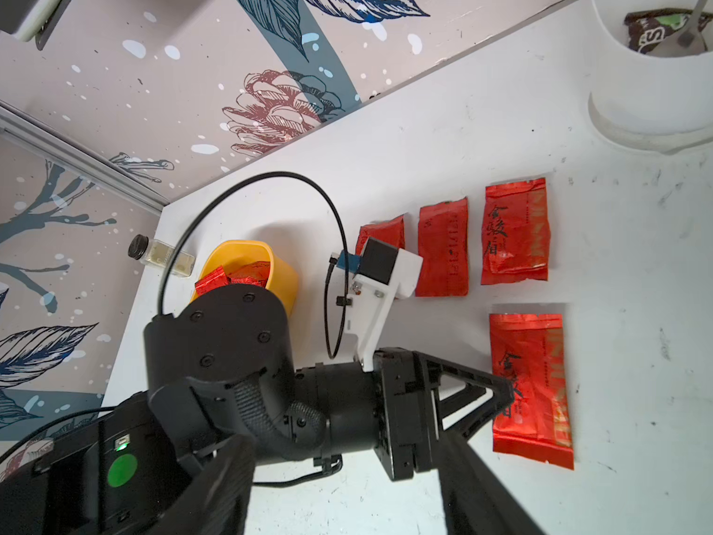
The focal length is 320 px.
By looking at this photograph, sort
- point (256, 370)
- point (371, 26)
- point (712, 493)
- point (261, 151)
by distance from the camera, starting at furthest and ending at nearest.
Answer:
point (261, 151)
point (371, 26)
point (712, 493)
point (256, 370)

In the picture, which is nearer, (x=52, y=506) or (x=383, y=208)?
(x=52, y=506)

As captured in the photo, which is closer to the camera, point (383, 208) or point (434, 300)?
point (434, 300)

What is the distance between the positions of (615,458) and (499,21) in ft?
1.592

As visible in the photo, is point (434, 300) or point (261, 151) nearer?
point (434, 300)

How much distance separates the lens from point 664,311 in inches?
9.68

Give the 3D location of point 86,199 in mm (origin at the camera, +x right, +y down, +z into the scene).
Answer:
(-639, -150, 716)

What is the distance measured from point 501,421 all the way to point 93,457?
28.2 cm

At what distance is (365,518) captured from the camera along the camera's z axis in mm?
301

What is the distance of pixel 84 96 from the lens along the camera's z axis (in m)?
0.589

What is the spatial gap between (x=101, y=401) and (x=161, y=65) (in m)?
0.674

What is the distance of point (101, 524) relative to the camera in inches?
5.82

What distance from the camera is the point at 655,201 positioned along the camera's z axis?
27.2 centimetres

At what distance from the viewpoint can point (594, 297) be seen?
0.888ft

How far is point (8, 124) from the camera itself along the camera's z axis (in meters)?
0.597

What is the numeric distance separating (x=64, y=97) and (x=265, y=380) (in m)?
0.772

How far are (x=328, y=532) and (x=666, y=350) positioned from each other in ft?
1.071

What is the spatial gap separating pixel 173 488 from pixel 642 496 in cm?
29.8

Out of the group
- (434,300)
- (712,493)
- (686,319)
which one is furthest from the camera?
(434,300)

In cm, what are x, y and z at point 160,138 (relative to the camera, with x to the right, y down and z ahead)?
(-43.0, -26.2, 67.1)

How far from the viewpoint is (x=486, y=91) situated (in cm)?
39.9

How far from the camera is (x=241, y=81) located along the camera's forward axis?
1.804 ft

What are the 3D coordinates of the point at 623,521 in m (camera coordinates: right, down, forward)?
(0.180, 0.160, 0.220)
